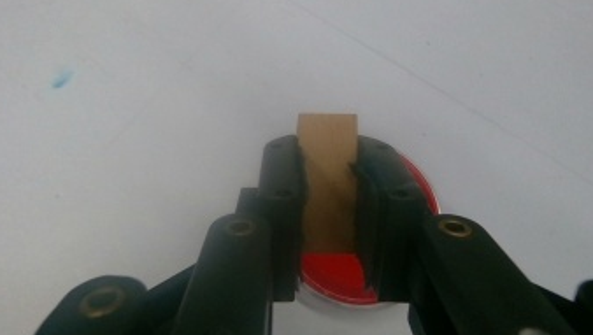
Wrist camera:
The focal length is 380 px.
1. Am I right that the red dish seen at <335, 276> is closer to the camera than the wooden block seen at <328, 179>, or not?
no
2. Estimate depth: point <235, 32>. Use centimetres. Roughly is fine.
22
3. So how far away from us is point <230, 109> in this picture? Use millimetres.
202
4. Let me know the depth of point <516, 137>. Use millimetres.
210
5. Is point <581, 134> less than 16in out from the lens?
yes
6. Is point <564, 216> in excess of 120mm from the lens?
yes
